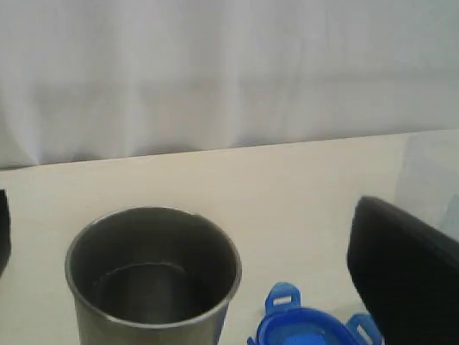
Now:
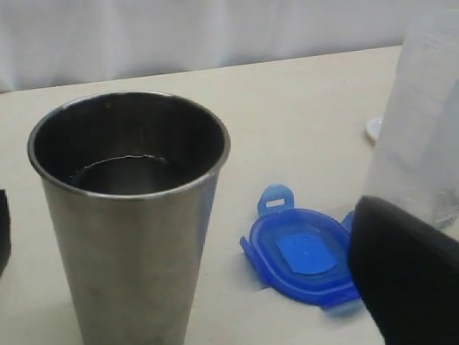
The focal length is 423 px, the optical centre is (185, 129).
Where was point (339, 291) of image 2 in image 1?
out of view
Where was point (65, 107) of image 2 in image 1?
[96, 222]
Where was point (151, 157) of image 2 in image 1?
[169, 265]
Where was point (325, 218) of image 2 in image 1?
[329, 319]
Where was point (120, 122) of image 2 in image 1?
[143, 232]
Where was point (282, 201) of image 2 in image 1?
[289, 298]
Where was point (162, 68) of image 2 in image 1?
[177, 147]
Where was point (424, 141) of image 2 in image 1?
hidden
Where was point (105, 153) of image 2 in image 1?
[127, 261]
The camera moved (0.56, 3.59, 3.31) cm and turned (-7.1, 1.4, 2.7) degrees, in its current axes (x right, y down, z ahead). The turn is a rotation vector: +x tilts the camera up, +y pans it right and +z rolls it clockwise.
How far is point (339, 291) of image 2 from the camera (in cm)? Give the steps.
In image 1: out of view, so can't triangulate
Depth by eye ≈ 28.9 cm
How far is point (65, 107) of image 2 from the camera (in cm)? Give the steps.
In image 1: (96, 222)
Lens distortion: small
Without the rotation = (96, 222) rotated by (7.1, -1.4, -2.7) degrees = (90, 173)
Shift in y = 173 − 107 = 66 px
Pixels from centre = 173 − 129 = 44 px
Depth = (focal length × move down − pixels from centre × move ahead) / shift = (423 × 3.59 − 44 × 3.31) / 66 = (1518.57 − 145.64) / 66 = 1372.93 / 66 = 20.8 cm
